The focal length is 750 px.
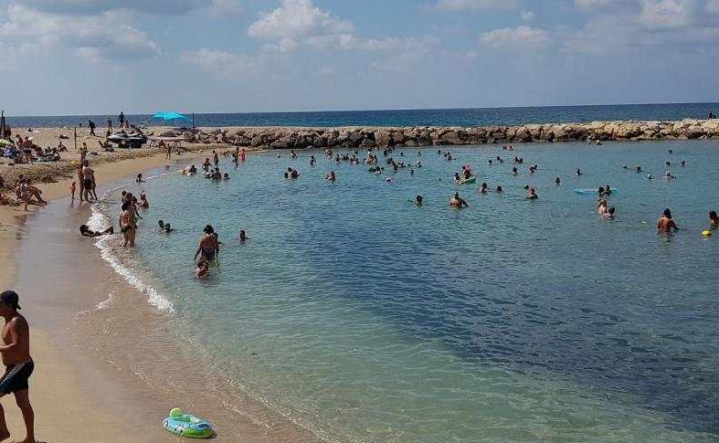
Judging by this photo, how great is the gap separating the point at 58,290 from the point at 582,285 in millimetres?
11184

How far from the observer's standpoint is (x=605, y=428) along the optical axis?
906cm

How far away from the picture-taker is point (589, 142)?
72.5 meters

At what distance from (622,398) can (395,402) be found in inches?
117

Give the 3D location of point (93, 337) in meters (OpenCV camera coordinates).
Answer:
(-4.35, 1.90, 11.96)

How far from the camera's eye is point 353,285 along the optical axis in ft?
54.6

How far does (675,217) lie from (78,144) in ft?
146

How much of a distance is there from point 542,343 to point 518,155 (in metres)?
48.6

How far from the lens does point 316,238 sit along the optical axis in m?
23.2

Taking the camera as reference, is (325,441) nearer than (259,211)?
Yes

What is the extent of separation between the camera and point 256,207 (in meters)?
30.8

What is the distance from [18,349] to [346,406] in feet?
13.5

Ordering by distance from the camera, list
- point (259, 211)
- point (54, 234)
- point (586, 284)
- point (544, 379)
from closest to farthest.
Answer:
point (544, 379)
point (586, 284)
point (54, 234)
point (259, 211)

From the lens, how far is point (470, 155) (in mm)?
60294

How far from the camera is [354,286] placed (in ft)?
54.3

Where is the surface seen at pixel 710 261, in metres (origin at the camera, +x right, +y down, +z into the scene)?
(8.80, 1.00, 19.63)

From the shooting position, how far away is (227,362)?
36.4ft

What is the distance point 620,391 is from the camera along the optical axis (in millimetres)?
10283

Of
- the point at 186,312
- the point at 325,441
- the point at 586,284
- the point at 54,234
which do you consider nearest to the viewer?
the point at 325,441

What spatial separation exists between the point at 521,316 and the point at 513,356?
2428 millimetres

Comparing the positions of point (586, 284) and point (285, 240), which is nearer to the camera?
point (586, 284)

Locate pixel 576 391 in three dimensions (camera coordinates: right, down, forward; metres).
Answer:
(2.86, 2.25, 10.23)

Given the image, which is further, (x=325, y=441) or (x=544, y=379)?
(x=544, y=379)
